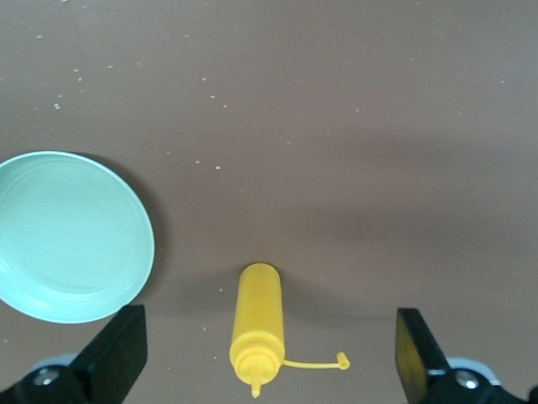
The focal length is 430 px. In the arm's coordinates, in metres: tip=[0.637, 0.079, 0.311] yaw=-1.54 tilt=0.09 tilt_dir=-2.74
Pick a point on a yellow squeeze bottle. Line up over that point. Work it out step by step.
Yellow squeeze bottle: at (258, 350)
Spot straight below the gripper: (281, 159)
Error right in the image ≈ -0.022 m
Error up in the image ≈ -0.135 m
Image right, in the arm's axes = (cos(yaw), sin(yaw)) = (cos(-1.54), sin(-1.54)) = (0.031, -1.000)
Image up, in the arm's axes = (-sin(yaw), cos(yaw)) = (1.000, 0.031)
Move = error right × image right + error up × image up = -0.022 × (0.031, -1.000) + (-0.135) × (1.000, 0.031) = (-0.136, 0.018) m
Target = tip + move = (0.637, 0.079) + (-0.136, 0.018) = (0.501, 0.097) m
Length of the move = √((-0.136)² + 0.018²) = 0.137 m
Lined up before moving (within 0.02 m)? 0.137 ≥ 0.02, so no
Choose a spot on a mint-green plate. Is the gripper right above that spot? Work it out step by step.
Mint-green plate: at (60, 236)
Spot straight below the gripper: (281, 159)
Error right in the image ≈ -0.251 m
Error up in the image ≈ -0.082 m
Image right, in the arm's axes = (cos(yaw), sin(yaw)) = (cos(-1.54), sin(-1.54)) = (0.031, -1.000)
Image up, in the arm's axes = (-sin(yaw), cos(yaw)) = (1.000, 0.031)
Move = error right × image right + error up × image up = -0.251 × (0.031, -1.000) + (-0.082) × (1.000, 0.031) = (-0.090, 0.248) m
Target = tip + move = (0.637, 0.079) + (-0.090, 0.248) = (0.547, 0.327) m
Length of the move = √((-0.090)² + 0.248²) = 0.264 m
Lined up (within 0.02 m)? 0.264 ≥ 0.02, so no
